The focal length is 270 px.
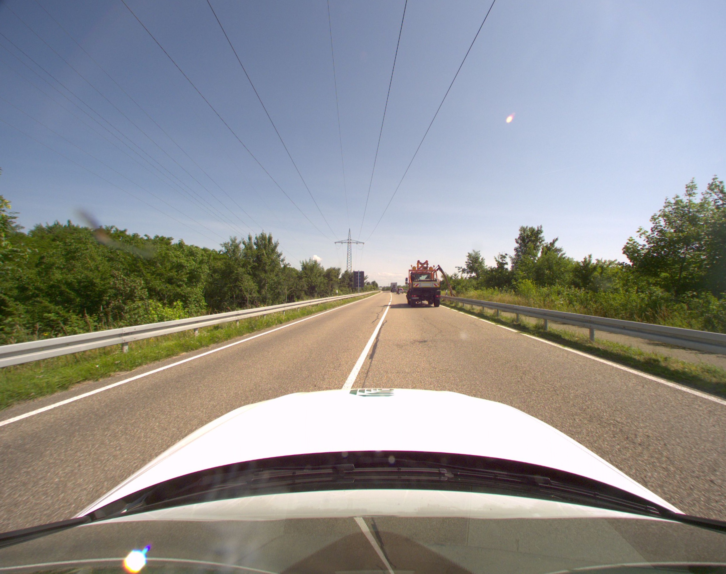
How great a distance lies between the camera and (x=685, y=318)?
8293mm

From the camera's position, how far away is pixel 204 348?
7154 millimetres

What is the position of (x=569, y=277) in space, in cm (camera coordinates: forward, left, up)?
(2318, -1720, 67)

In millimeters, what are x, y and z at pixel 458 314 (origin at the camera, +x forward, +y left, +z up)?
(14627, -4865, -1568)

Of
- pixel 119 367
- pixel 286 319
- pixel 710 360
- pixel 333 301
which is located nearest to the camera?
pixel 119 367

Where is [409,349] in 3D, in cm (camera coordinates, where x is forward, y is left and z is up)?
(672, -104, -157)

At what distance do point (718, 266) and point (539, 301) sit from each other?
6825 mm

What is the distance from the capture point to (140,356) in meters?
5.60

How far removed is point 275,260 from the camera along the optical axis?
27.3 metres

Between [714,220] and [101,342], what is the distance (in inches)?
717

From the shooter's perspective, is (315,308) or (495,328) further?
(315,308)

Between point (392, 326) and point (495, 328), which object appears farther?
point (392, 326)

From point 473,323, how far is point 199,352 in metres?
9.55

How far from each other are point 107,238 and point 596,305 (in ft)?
195

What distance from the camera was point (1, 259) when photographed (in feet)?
23.5

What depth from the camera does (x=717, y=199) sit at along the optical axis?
10.7 meters

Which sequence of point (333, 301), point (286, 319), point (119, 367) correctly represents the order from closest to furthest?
point (119, 367) < point (286, 319) < point (333, 301)

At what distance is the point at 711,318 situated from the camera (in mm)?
7883

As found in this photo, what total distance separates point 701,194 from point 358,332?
16.9 m

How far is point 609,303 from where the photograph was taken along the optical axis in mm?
11187

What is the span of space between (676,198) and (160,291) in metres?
27.0

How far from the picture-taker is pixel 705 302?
26.5ft
